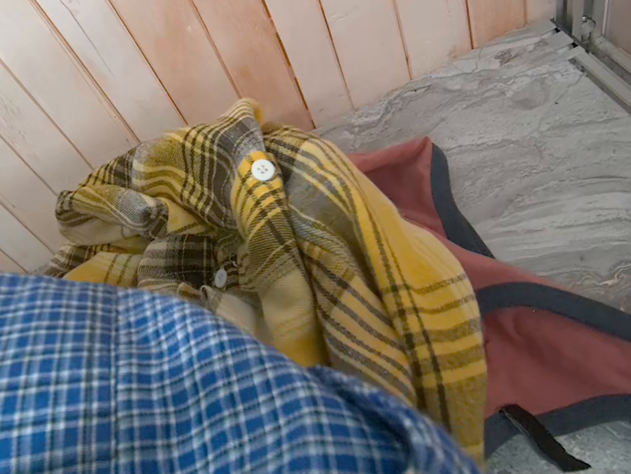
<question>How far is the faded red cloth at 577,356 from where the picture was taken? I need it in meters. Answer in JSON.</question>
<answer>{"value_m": 0.334}</answer>
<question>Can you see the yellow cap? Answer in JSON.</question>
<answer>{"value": false}</answer>
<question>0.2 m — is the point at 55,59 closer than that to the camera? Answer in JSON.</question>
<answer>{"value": false}</answer>
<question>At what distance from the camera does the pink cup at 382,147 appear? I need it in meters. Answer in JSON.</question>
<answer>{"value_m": null}</answer>
